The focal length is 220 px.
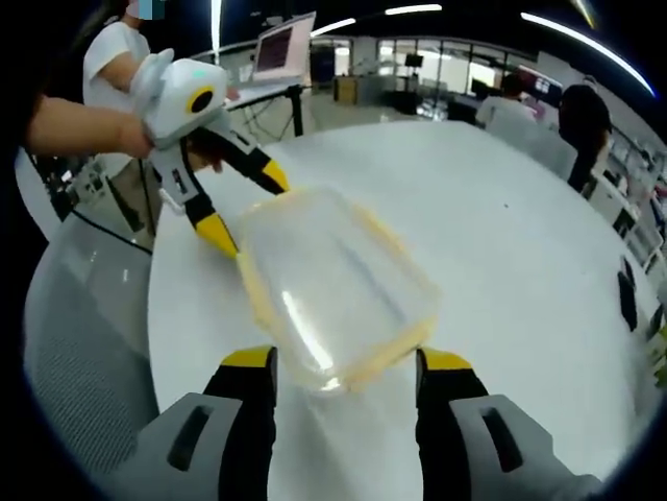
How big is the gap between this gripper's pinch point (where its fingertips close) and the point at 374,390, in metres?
0.06

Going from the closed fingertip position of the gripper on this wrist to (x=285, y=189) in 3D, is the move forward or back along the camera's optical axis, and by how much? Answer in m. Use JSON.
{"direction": "forward", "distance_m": 0.087}

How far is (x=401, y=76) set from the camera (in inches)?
130.56

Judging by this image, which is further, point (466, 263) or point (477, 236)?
point (477, 236)

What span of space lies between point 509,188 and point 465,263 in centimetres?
30.5

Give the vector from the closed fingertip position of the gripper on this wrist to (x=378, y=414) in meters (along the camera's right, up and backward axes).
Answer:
(0.018, -0.072, -0.010)

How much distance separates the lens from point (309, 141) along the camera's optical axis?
0.51 metres

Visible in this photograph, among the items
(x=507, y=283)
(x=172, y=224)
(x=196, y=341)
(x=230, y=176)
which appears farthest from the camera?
(x=230, y=176)

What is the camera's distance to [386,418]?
0.14 meters

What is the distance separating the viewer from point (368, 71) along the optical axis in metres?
3.60

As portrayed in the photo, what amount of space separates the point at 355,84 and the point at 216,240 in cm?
468.4

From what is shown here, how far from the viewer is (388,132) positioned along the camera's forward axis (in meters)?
0.57

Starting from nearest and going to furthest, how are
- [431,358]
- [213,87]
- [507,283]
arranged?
[431,358]
[213,87]
[507,283]

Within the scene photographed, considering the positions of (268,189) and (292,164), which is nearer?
(268,189)

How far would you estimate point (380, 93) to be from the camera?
3.59 m

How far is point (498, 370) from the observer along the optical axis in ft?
0.49

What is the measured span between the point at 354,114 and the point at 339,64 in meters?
1.80

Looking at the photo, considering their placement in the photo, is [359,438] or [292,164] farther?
[292,164]

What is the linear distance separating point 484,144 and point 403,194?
54.0cm

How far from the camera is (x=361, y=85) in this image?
345.2 centimetres

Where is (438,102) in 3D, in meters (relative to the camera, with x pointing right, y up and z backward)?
(1.909, 2.964, -3.329)

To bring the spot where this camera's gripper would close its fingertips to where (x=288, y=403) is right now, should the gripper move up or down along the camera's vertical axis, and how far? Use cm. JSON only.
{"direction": "down", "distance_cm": 6.6}

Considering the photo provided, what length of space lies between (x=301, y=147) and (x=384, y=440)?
1.815 ft

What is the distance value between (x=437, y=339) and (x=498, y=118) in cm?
109.2

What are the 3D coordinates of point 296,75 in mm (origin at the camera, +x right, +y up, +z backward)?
(-129, 506, -473)

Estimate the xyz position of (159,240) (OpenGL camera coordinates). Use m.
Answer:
(-0.308, 0.021, -0.281)

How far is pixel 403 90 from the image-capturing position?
349.6cm
